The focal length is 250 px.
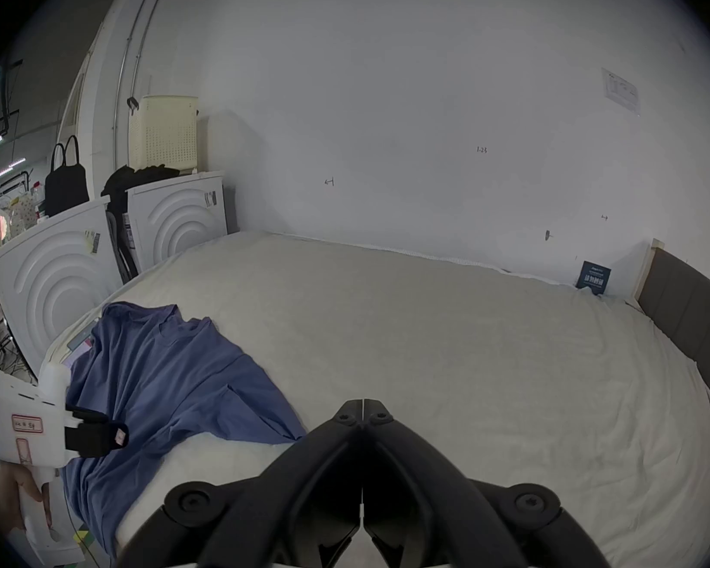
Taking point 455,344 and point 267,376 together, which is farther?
point 455,344

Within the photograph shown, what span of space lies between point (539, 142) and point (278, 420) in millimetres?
1178

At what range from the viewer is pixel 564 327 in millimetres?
487

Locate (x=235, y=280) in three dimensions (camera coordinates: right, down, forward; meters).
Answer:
(-0.347, -0.012, 0.659)

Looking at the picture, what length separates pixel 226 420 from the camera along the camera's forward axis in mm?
279

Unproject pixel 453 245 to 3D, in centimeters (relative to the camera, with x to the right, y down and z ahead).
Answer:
(41.7, -16.6, 98.6)

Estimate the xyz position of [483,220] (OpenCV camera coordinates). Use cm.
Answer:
(52.2, -26.9, 89.6)

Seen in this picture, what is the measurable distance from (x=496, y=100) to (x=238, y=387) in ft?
3.914

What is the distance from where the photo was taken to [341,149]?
39.08 inches

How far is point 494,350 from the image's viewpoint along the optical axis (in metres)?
0.423

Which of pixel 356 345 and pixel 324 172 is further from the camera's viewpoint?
pixel 324 172

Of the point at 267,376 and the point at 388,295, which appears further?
the point at 388,295

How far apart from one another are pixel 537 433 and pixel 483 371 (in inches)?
5.83

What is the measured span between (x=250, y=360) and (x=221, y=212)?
1.112 m

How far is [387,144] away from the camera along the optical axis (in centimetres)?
91.8

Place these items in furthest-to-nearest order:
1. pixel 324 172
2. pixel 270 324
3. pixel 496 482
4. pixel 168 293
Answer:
pixel 324 172
pixel 168 293
pixel 270 324
pixel 496 482

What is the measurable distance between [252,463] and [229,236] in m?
1.071

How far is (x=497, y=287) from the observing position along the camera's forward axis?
70.1 cm

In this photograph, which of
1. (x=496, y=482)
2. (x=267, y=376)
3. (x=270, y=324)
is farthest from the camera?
(x=270, y=324)

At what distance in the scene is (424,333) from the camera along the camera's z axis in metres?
0.474

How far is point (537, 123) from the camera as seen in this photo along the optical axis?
649 millimetres

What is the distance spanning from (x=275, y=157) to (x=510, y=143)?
1077 millimetres

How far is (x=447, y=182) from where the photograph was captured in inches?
35.25
